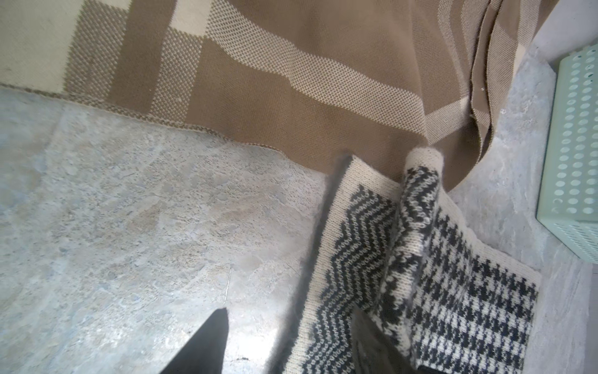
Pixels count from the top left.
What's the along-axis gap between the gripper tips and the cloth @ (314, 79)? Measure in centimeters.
about 13.9 centimeters
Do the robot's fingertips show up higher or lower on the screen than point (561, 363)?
higher
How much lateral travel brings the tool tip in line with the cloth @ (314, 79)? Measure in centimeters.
right by 1.8 centimeters
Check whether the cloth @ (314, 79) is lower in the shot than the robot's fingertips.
no
